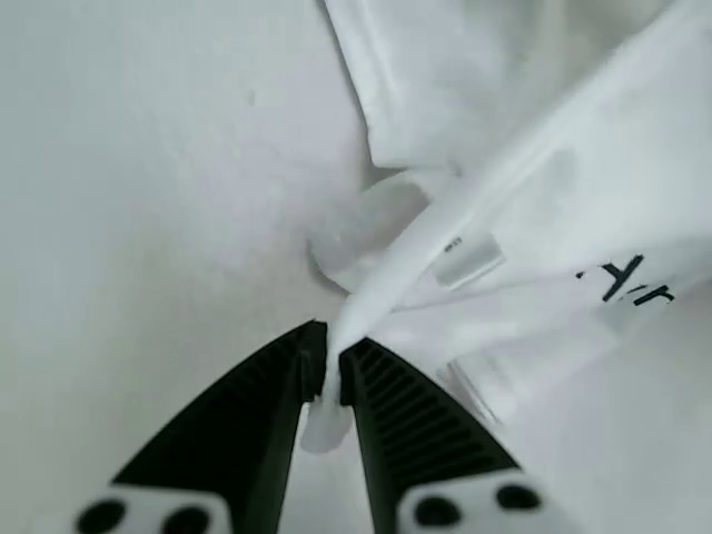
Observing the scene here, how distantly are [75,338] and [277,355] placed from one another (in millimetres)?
211

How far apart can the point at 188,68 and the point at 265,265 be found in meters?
0.108

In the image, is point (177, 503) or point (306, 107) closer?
point (177, 503)

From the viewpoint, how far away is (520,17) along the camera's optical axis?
0.205 metres

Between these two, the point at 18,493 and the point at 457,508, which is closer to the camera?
the point at 457,508

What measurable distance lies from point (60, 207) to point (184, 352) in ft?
0.363

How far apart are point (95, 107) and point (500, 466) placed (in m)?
0.279

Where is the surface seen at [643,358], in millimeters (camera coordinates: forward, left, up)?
(195, -111, -35)

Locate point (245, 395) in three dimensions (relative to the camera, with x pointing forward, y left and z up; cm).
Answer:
(10.4, 2.3, -2.6)

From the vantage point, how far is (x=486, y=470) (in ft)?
0.273

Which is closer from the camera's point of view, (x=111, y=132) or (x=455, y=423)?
(x=455, y=423)

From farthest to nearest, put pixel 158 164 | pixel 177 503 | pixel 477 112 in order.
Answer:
1. pixel 158 164
2. pixel 477 112
3. pixel 177 503

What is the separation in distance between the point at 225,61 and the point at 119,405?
18.7cm

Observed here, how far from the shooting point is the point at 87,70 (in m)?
0.275

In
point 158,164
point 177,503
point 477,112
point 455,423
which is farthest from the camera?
point 158,164

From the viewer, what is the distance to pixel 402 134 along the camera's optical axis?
222 millimetres

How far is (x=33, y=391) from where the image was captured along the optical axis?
0.288m

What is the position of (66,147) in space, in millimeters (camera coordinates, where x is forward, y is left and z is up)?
(280, 161, 67)

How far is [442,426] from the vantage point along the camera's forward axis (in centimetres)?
9.5

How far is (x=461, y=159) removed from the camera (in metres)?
0.214

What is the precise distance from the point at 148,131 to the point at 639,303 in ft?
0.794

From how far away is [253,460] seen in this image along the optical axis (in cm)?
8.6

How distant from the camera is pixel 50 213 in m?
0.284
